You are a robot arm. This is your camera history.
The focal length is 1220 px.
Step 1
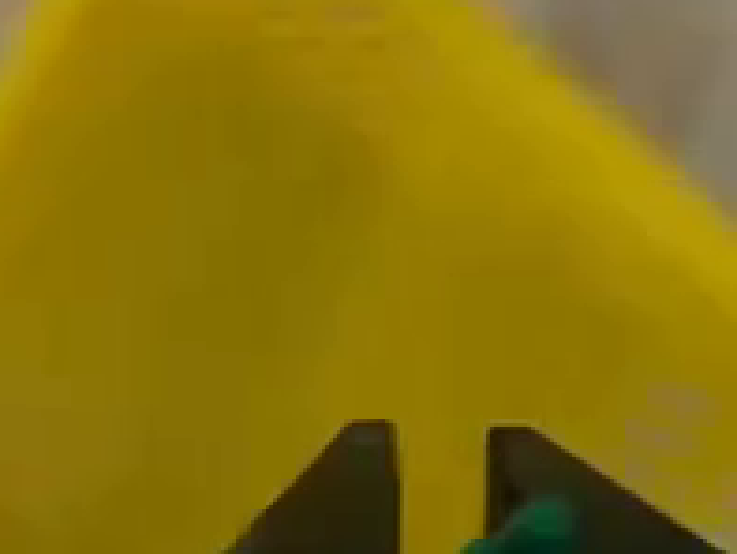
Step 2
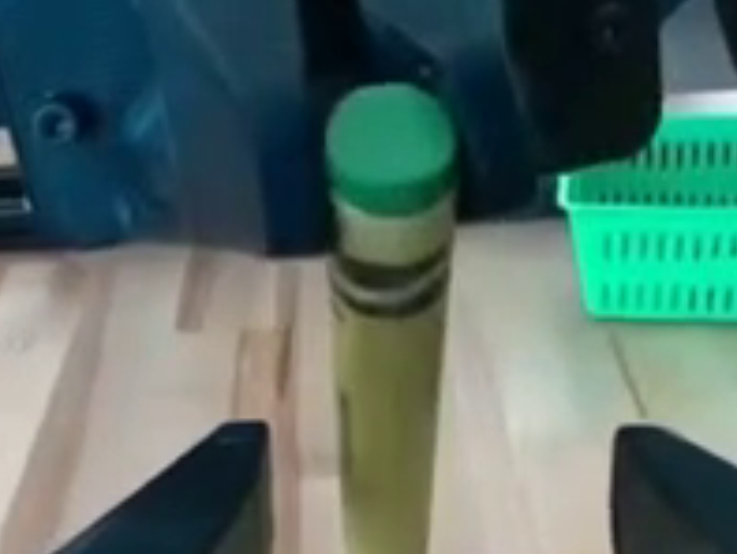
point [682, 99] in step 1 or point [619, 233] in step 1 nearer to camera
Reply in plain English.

Point [619, 233] in step 1 is the nearer one.

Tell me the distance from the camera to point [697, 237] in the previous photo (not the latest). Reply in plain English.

Roughly 16.1 centimetres.

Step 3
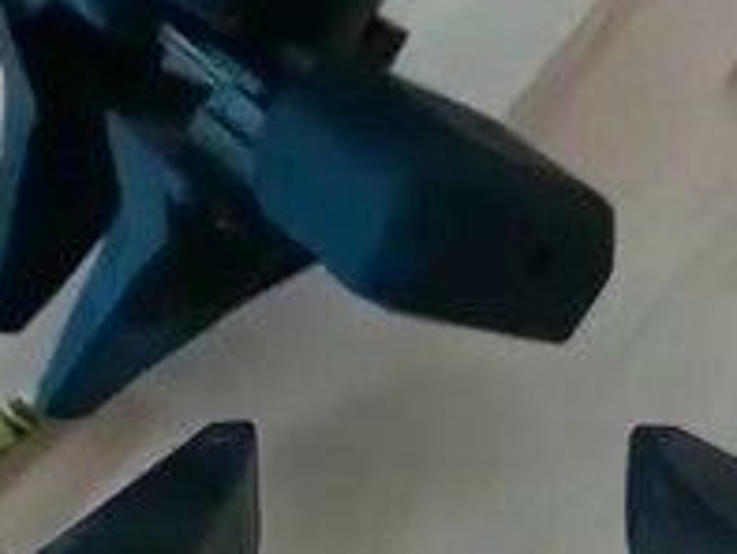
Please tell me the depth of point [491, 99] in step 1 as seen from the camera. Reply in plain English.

Its depth is about 14.0 centimetres.

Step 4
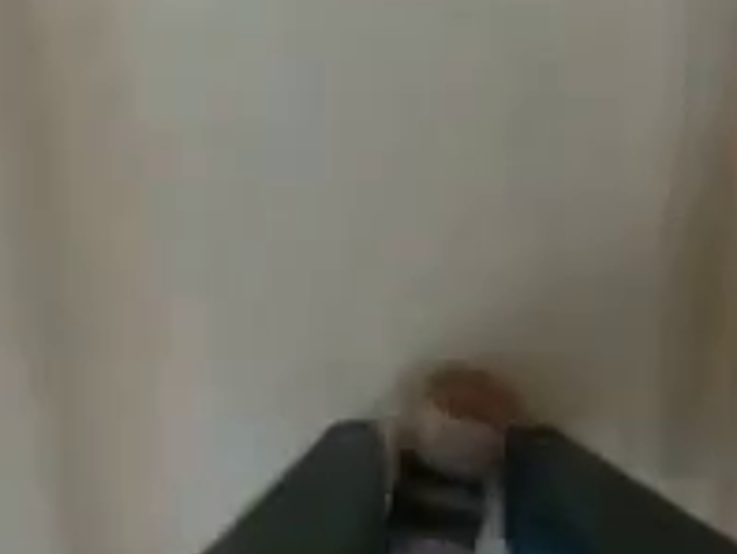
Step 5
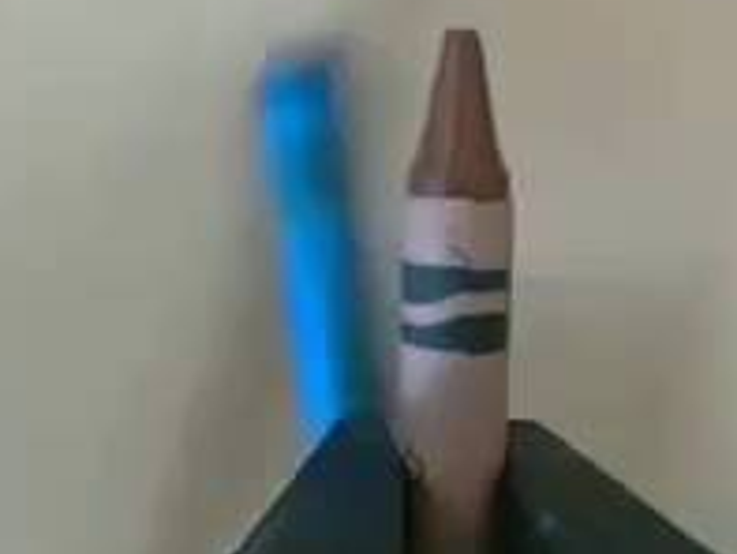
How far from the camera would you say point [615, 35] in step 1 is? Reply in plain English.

Close to 20.4 centimetres.

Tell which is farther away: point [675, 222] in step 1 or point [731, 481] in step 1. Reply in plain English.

Farther: point [731, 481] in step 1

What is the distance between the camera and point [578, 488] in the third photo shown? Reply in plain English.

The depth is 26.0 centimetres.

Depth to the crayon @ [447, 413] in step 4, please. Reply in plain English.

Around 10.7 centimetres.

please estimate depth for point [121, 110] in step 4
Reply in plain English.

The depth is 10.2 centimetres.

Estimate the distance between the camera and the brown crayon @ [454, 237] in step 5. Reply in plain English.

Roughly 9.1 centimetres.

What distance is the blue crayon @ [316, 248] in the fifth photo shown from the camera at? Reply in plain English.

Looks like 12.0 centimetres.

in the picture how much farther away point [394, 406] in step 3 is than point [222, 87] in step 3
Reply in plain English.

5.4 centimetres farther.

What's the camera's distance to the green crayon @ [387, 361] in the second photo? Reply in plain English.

About 8.5 centimetres.

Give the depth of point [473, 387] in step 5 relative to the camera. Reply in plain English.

9.3 centimetres or so.

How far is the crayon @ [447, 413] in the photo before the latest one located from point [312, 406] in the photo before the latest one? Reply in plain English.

Close to 1.2 centimetres.

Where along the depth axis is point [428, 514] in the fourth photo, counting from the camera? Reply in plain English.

10.9 centimetres.

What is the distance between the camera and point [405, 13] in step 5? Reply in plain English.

I'd say 12.0 centimetres.

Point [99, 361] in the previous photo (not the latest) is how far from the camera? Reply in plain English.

Maybe 10.9 centimetres.

